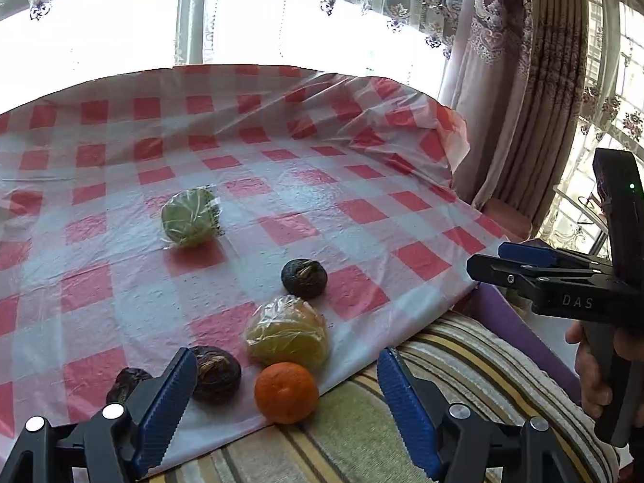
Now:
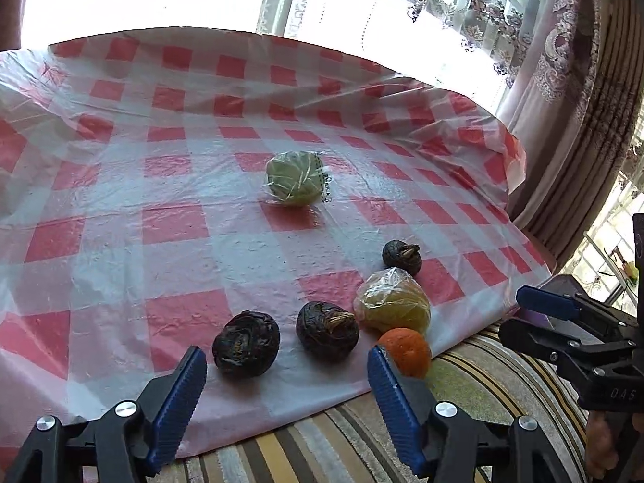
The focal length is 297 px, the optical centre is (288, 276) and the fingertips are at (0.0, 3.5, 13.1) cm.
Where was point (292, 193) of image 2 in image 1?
[185, 236]
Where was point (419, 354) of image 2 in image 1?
[297, 391]
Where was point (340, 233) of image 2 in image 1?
[239, 264]
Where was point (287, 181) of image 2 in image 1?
[179, 224]
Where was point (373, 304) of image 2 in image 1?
[253, 341]
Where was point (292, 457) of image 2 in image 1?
out of view
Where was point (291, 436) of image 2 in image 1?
[175, 479]
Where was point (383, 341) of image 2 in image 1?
[258, 381]
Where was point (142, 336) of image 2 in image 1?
[61, 398]
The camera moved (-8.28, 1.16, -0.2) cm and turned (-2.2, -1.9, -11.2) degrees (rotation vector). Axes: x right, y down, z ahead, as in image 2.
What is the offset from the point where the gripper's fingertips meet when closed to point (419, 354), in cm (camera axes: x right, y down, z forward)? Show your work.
Same point in image 1: (297, 391)
Lens distortion: too large to triangulate
Estimated depth ≈ 16.5 cm
Right of the camera ≈ 8.1 cm
Down from the camera ≈ 4.8 cm
Offset = (right, down, depth) - fingertips = (8.1, 4.8, 16.5) - (0.0, 3.5, 13.1) = (8.1, 1.3, 3.4) cm
Between the fingers? no
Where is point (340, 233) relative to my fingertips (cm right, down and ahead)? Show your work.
Same point in image 1: (239, 264)
Lens distortion: small
Corrected for the turn = (239, 264) rotated by (2.2, 1.9, 11.2) degrees = (253, 244)
Parallax in x = 253 - 340 = -87 px
Pixels from centre = 253 - 288 = -35 px
Depth = (focal length * move right - pixels from centre * move ahead) / parallax = (297 * (-8.28) - (-35) * (-0.2)) / (-87) = (-2459.16 - 7) / (-87) = -2466.16 / (-87) = 28.3 cm
Right of the camera ≈ 5.1 cm
Down from the camera ≈ -4.2 cm
Offset = (right, down, depth) - fingertips = (5.1, -4.2, 28.3) - (0.0, 3.5, 13.1) = (5.1, -7.7, 15.2) cm
Between the fingers? no
